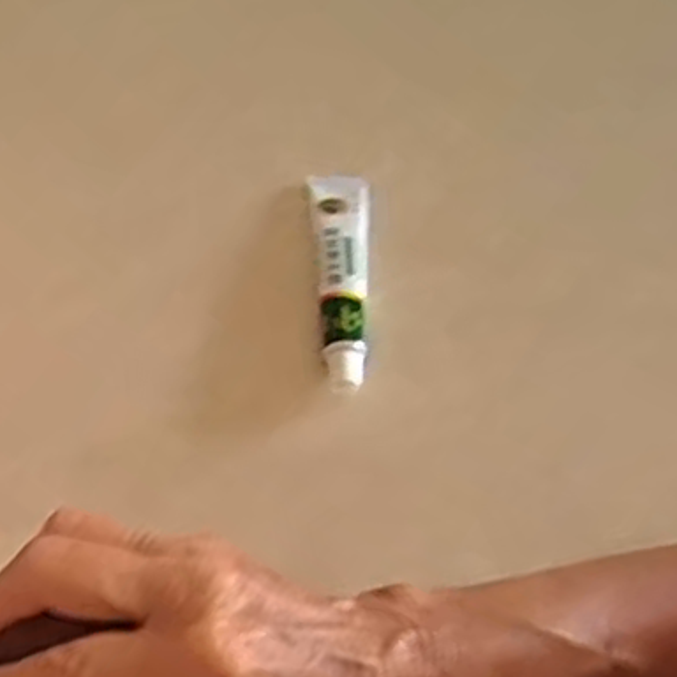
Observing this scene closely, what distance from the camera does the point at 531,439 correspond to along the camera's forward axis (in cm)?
50.2

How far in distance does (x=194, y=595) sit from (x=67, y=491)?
0.175 meters

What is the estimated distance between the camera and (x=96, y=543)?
1.011 ft

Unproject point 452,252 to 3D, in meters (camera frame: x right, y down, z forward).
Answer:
(0.054, -0.041, 0.533)

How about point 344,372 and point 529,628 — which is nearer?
point 529,628

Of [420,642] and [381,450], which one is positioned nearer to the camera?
[420,642]

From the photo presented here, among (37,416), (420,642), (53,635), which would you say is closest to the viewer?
(53,635)

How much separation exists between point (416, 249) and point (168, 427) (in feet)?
0.494

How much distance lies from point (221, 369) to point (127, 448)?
0.053 meters

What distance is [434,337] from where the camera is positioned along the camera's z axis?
0.512 m

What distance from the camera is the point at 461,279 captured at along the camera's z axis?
1.731 feet

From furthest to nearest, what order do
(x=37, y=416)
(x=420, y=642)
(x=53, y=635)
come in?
(x=37, y=416) → (x=420, y=642) → (x=53, y=635)

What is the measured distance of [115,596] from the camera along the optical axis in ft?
0.970

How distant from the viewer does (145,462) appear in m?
0.463

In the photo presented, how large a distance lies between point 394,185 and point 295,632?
0.950 feet

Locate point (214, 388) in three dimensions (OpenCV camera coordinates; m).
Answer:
(-0.054, 0.022, 0.476)

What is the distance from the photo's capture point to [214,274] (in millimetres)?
502

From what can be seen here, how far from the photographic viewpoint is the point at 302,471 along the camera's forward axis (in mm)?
462

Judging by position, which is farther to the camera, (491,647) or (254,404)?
(254,404)

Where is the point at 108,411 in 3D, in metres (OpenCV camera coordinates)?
(-0.100, 0.032, 0.471)

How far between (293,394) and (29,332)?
0.407ft

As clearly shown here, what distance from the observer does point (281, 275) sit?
1.642ft

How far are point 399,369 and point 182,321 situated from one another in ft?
0.327
